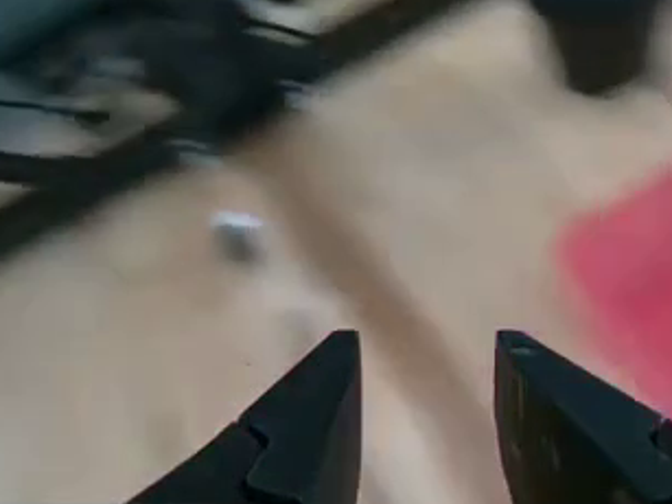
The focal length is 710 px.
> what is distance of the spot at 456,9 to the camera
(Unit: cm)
66.7
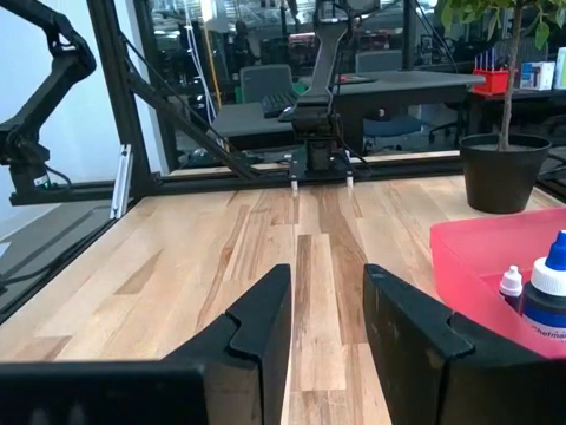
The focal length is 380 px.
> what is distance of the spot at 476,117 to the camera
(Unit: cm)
258.0
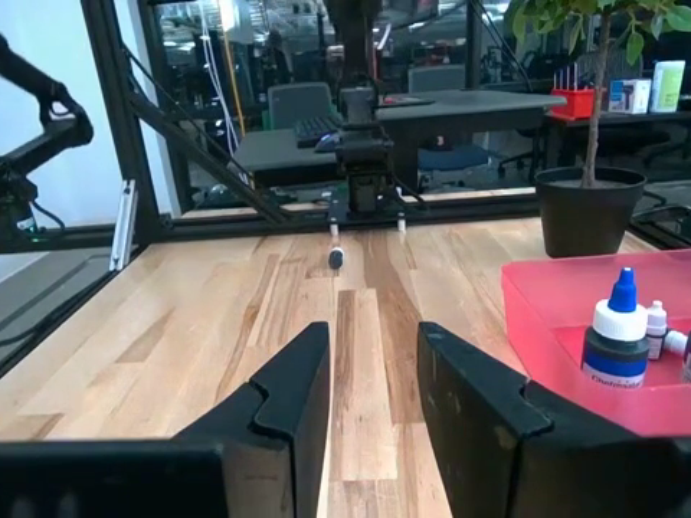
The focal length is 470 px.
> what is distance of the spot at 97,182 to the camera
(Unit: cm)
310.0
